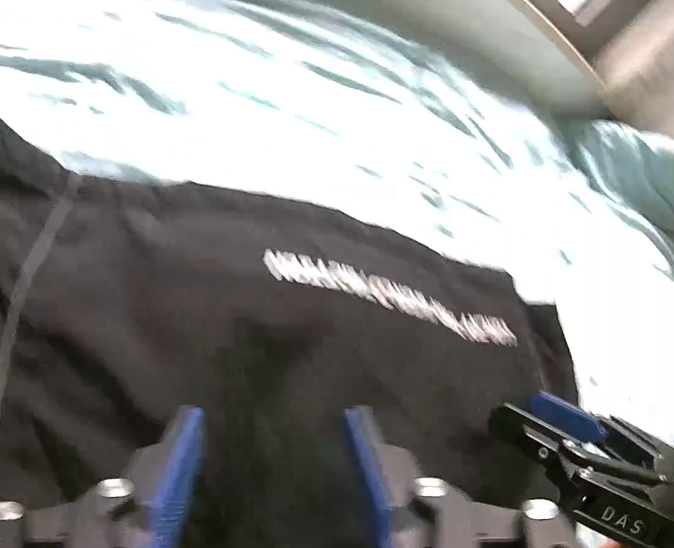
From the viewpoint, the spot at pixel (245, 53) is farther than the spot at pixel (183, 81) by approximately 6 centimeters.
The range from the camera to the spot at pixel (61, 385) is 13 centimeters.
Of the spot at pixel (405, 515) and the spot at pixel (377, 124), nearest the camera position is the spot at pixel (405, 515).
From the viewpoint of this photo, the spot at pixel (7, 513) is 5 centimeters away.
